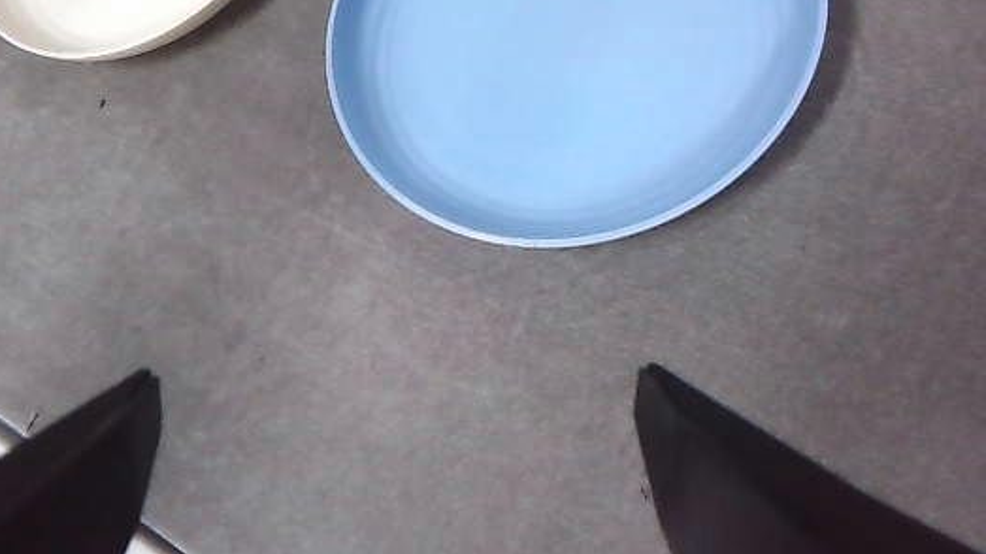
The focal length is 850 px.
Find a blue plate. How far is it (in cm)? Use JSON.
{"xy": [577, 25], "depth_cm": 36.5}
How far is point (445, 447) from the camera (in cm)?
32.7
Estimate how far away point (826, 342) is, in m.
0.298
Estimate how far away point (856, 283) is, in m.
0.302
